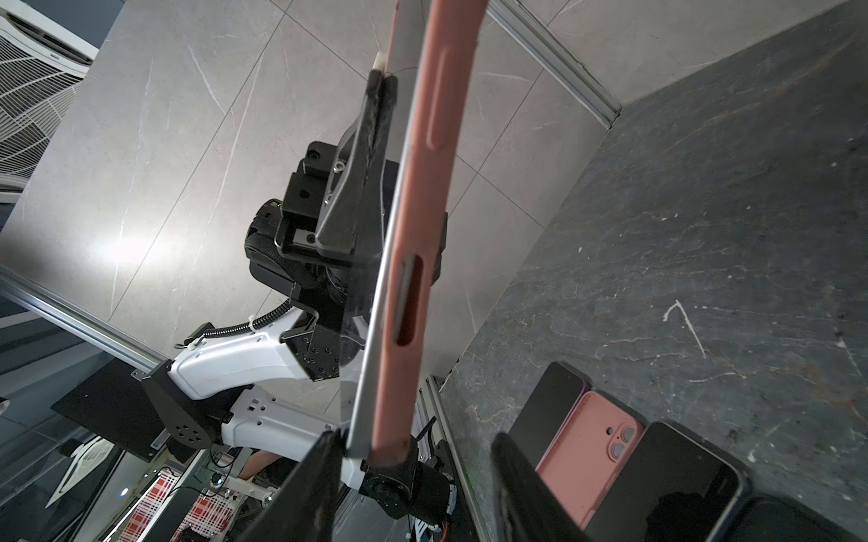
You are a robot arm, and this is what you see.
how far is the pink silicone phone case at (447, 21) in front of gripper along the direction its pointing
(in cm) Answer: 0.6 centimeters
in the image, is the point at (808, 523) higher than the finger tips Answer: no
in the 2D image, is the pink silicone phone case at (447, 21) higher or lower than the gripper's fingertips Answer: higher
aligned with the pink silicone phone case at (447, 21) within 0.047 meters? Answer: no
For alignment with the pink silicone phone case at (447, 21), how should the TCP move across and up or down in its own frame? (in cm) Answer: 0.7 centimeters to the right; 10.1 centimeters up
